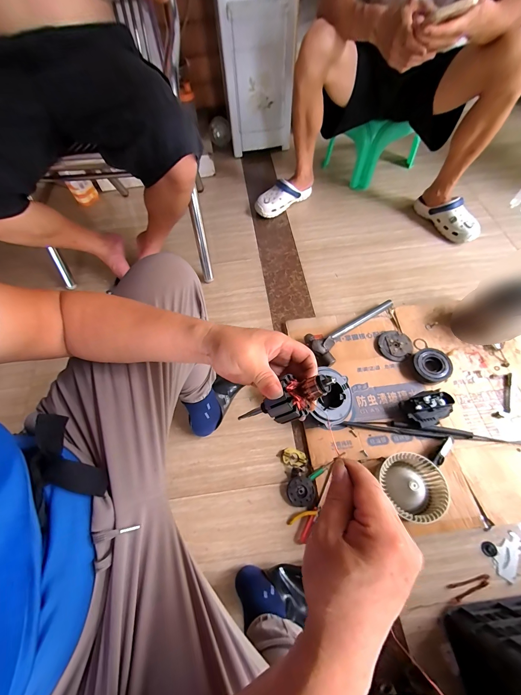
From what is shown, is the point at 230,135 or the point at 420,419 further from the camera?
the point at 230,135

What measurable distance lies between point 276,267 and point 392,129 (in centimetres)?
76.4

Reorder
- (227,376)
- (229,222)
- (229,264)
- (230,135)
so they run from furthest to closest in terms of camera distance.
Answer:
(230,135) > (229,222) > (229,264) > (227,376)

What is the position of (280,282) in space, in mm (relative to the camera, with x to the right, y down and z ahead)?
(76, -242, 1022)

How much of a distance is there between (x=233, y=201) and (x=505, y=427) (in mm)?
1320

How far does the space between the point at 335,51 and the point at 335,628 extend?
129.9 cm

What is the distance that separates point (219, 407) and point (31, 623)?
0.498m

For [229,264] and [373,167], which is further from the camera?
[373,167]

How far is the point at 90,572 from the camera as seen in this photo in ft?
0.917

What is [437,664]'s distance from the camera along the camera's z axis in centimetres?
51.4

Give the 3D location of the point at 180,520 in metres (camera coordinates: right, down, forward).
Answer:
(-0.204, 0.441, 0.657)

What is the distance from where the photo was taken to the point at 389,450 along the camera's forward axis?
70.2cm

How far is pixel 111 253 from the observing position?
92.6cm

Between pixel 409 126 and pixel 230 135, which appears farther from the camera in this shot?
pixel 230 135

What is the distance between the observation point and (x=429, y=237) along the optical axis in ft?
3.723

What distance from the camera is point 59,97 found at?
1.987 feet

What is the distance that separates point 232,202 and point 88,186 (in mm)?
618

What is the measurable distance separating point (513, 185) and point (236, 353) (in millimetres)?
1906

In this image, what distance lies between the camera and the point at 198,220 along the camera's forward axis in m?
0.846

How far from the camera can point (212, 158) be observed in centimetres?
137.8

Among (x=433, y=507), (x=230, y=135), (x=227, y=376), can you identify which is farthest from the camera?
(x=230, y=135)

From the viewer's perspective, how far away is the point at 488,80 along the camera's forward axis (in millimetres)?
811

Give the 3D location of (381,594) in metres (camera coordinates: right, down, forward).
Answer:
(0.079, 0.162, 0.169)
